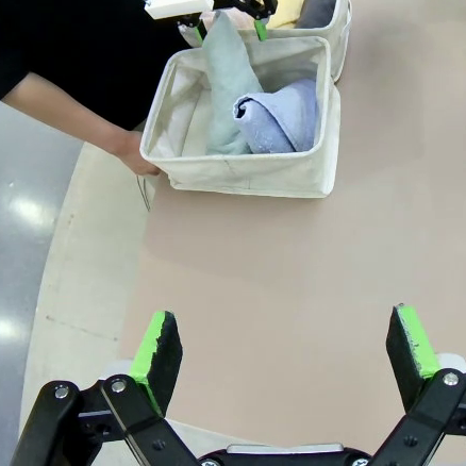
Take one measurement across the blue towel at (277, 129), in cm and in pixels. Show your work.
Actual size: about 8.3 cm
Edges: (274, 93), (279, 153)
Apparent size = sqrt((279 - 274)^2 + (153 - 93)^2) = 60 px
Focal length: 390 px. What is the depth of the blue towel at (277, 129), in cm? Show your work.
Depth = focal length * actual size / apparent size = 390 * 8.3 / 60 = 54.0 cm
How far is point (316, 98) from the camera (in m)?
0.593
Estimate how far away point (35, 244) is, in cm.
174.2
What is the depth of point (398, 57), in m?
0.675
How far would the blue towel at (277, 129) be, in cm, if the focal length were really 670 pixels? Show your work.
Depth = focal length * actual size / apparent size = 670 * 8.3 / 60 = 92.7 cm
